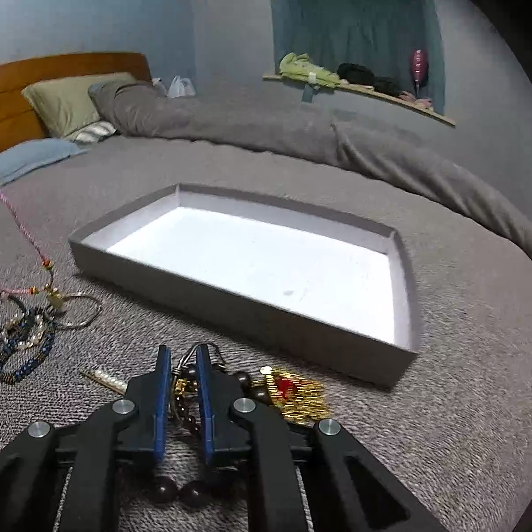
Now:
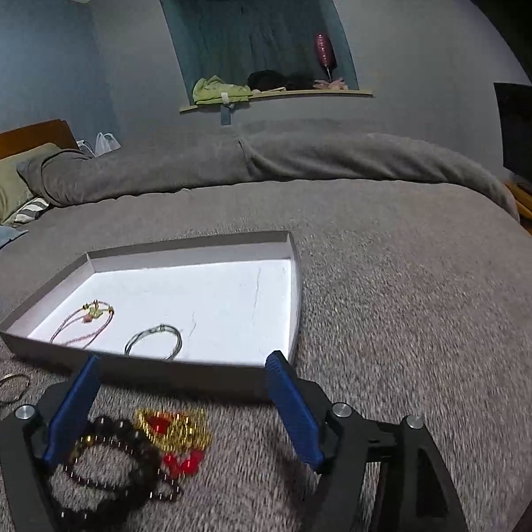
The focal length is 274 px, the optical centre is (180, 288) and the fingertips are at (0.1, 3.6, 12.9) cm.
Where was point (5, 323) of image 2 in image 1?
[81, 232]
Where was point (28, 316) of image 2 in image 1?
[107, 231]
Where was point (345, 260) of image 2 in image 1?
[430, 275]
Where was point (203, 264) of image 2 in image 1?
[298, 230]
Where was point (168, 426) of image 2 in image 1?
[298, 390]
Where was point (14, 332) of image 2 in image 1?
[92, 244]
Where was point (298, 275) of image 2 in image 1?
[406, 273]
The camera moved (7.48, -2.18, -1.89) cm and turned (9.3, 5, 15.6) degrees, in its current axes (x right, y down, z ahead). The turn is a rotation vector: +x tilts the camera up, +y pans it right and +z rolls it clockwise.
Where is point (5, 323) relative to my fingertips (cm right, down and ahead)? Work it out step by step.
In image 1: (81, 232)
Lens distortion: too large to triangulate
Depth by eye ≈ 26.4 cm
Right of the camera ≈ -19.9 cm
Down from the camera ≈ 4.0 cm
From the fingertips = (right, down, depth) − fingertips = (-19.9, 4.0, 26.4) − (0.1, 3.6, 12.9) = (-20.0, 0.4, 13.5) cm
Between the fingers? no
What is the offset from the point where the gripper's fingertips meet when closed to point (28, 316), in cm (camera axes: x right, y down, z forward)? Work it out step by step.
In image 1: (107, 231)
Lens distortion: too large to triangulate
Depth by eye ≈ 29.6 cm
Right of the camera ≈ -18.6 cm
Down from the camera ≈ 3.5 cm
From the fingertips = (right, down, depth) − fingertips = (-18.6, 3.5, 29.6) − (0.1, 3.6, 12.9) = (-18.7, -0.1, 16.7) cm
Between the fingers? no
